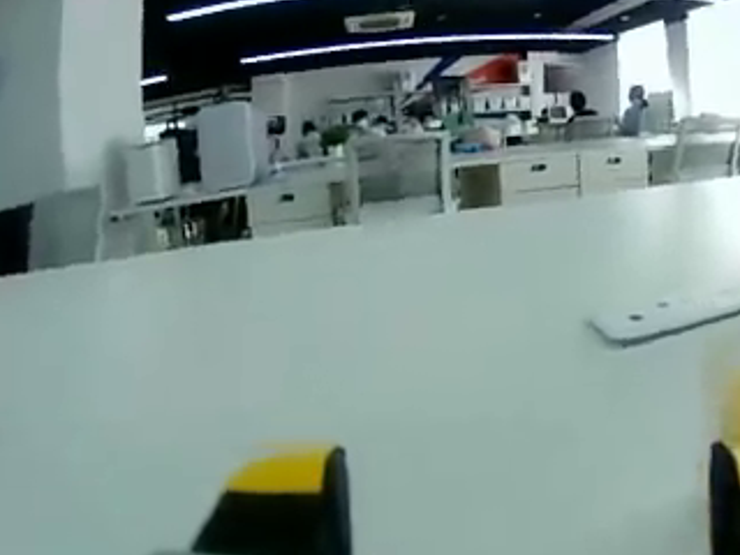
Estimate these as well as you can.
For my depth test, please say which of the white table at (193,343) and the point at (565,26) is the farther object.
the point at (565,26)
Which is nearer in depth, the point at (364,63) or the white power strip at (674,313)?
the white power strip at (674,313)
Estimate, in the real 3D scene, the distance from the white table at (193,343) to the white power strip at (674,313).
41 cm
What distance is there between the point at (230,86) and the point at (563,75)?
437 cm
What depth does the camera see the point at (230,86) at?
596 cm
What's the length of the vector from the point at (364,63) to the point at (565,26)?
268 cm
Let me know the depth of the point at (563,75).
544 cm
